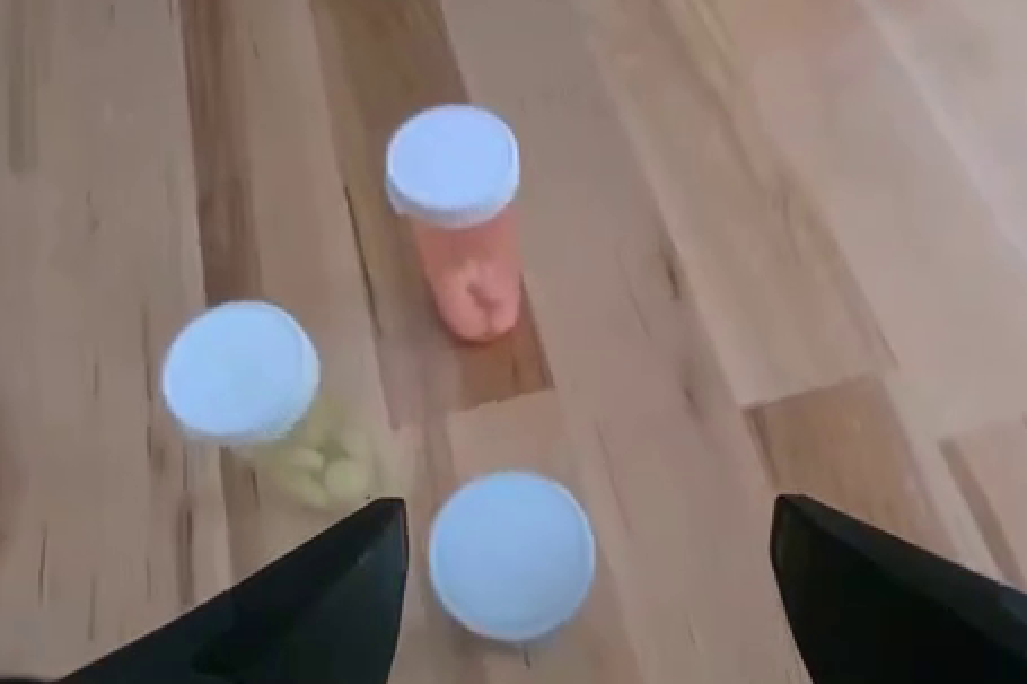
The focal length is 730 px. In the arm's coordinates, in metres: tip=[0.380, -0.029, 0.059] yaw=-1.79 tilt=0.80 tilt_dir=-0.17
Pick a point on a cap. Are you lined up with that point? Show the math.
Cap: pixel (511, 542)
Spot straight below the gripper: (603, 531)
Error right in the picture ≈ -0.014 m
Error up in the picture ≈ -0.002 m
Picture right, in the arm's axes = (cos(yaw), sin(yaw)) = (cos(-1.79), sin(-1.79)) = (-0.217, -0.976)
Picture up, in the arm's axes = (-sin(yaw), cos(yaw)) = (0.976, -0.217)
Move = error right · picture right + error up · picture up = -0.014 · (-0.217, -0.976) + (-0.002) · (0.976, -0.217) = (0.001, 0.014) m
Goal = tip + move = (0.380, -0.029) + (0.001, 0.014) = (0.381, -0.015) m
Distance to move = √(0.001² + 0.014²) = 0.014 m
Lined up (within 0.02 m)? 0.014 < 0.02, so yes
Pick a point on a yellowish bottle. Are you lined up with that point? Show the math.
Yellowish bottle: pixel (247, 400)
Spot straight below the gripper: (603, 531)
Error right in the picture ≈ -0.059 m
Error up in the picture ≈ 0.023 m
Picture right, in the arm's axes = (cos(yaw), sin(yaw)) = (cos(-1.79), sin(-1.79)) = (-0.217, -0.976)
Picture up, in the arm's axes = (-sin(yaw), cos(yaw)) = (0.976, -0.217)
Move = error right · picture right + error up · picture up = -0.059 · (-0.217, -0.976) + 0.023 · (0.976, -0.217) = (0.035, 0.053) m
Goal = tip + move = (0.380, -0.029) + (0.035, 0.053) = (0.415, 0.024) m
Distance to move = √(0.035² + 0.053²) = 0.064 m
Lined up (within 0.02 m)? 0.064 ≥ 0.02, so no
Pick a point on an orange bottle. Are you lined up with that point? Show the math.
Orange bottle: pixel (452, 163)
Spot straight below the gripper: (603, 531)
Error right in the picture ≈ -0.026 m
Error up in the picture ≈ 0.072 m
Picture right, in the arm's axes = (cos(yaw), sin(yaw)) = (cos(-1.79), sin(-1.79)) = (-0.217, -0.976)
Picture up, in the arm's axes = (-sin(yaw), cos(yaw)) = (0.976, -0.217)
Move = error right · picture right + error up · picture up = -0.026 · (-0.217, -0.976) + 0.072 · (0.976, -0.217) = (0.076, 0.010) m
Goal = tip + move = (0.380, -0.029) + (0.076, 0.010) = (0.456, -0.019) m
Distance to move = √(0.076² + 0.010²) = 0.077 m
Lined up (within 0.02 m)? 0.077 ≥ 0.02, so no
